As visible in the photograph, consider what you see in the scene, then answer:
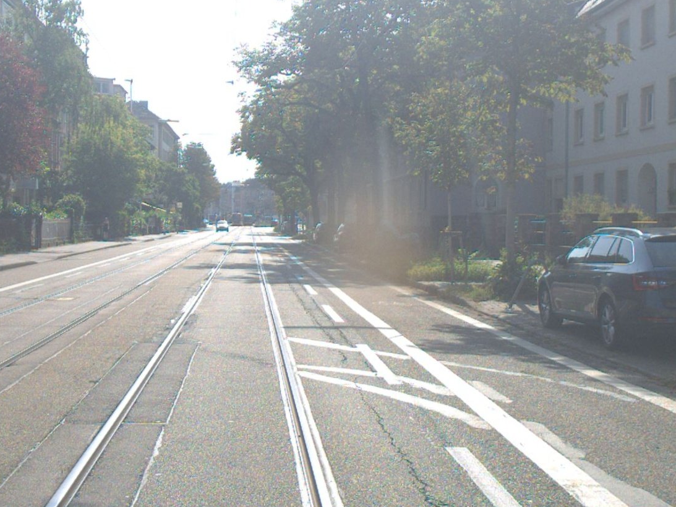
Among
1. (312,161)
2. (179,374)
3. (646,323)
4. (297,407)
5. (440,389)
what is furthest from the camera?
(312,161)

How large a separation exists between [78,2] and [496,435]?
51.2 m

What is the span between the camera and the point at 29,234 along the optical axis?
45769 millimetres

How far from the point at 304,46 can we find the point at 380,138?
16.7 feet

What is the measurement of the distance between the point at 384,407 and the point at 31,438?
9.88 feet

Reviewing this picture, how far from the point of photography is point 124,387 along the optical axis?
30.4 ft

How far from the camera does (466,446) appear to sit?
706 cm

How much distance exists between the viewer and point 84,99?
53.6 meters

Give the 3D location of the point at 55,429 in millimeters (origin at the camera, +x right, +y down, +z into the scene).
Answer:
(-2090, 1243, 7301)

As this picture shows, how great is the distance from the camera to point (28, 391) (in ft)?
29.2

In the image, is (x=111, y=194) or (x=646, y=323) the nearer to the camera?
(x=646, y=323)

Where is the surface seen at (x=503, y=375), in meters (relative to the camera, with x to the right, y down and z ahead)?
(1.69, 1.20, 10.49)

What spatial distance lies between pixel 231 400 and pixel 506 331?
743 cm

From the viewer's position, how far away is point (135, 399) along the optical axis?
8.56 m

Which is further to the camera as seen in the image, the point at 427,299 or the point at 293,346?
the point at 427,299

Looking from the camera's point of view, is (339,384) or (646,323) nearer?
(339,384)

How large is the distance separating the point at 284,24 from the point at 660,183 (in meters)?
18.1

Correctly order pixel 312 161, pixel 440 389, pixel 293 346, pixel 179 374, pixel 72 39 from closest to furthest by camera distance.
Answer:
pixel 440 389
pixel 179 374
pixel 293 346
pixel 72 39
pixel 312 161

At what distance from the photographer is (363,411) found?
27.4 feet

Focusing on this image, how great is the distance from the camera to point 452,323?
16.3m

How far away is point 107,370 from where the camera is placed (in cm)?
1022

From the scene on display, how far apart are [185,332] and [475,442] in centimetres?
735

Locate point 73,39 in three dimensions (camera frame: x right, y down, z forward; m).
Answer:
(-15.36, -11.82, 56.69)
